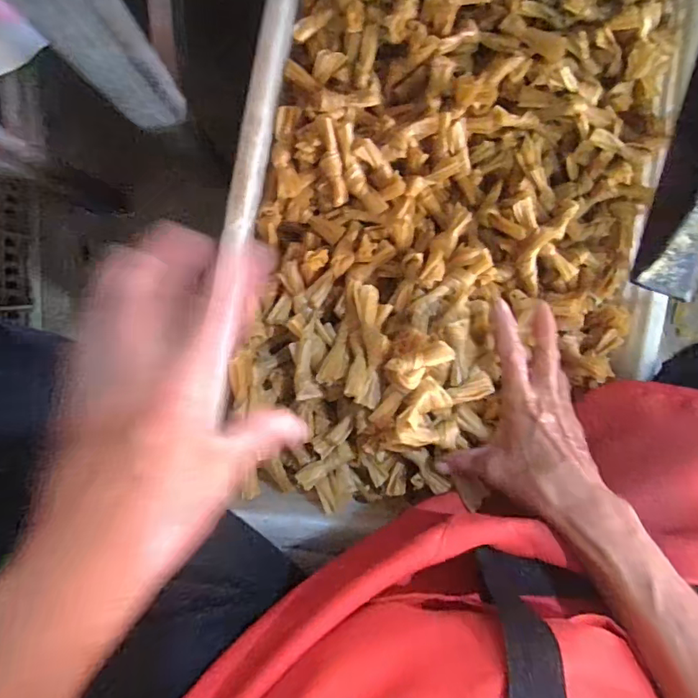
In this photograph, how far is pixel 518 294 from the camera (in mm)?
412

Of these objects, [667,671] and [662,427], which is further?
[662,427]

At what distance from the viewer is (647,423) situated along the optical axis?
1.221 ft

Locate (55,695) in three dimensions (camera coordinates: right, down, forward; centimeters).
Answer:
(-10.1, 11.8, 19.6)

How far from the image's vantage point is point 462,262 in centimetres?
39.6

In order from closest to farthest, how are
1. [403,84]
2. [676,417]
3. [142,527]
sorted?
[142,527] < [676,417] < [403,84]

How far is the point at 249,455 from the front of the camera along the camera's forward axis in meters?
0.238

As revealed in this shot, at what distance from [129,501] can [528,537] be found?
232 millimetres

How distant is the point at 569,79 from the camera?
1.237ft

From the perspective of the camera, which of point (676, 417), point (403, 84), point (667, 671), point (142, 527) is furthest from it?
point (403, 84)

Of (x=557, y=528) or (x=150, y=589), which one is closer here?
(x=150, y=589)

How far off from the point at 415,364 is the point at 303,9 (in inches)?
11.96

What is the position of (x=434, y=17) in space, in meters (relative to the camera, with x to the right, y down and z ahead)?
(0.070, -0.272, 0.371)

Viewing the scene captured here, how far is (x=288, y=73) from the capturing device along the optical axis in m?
0.381

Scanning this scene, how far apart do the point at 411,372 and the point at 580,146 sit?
260 mm

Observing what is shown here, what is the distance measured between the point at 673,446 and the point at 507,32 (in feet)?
1.160

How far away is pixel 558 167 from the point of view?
1.433 ft

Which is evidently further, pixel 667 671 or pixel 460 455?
pixel 460 455

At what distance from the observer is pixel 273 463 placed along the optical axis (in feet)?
1.357

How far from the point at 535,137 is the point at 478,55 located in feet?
0.287

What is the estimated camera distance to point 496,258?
1.400 feet

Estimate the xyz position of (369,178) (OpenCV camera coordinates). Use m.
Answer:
(0.019, -0.148, 0.411)

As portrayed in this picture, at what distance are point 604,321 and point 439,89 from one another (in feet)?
0.805
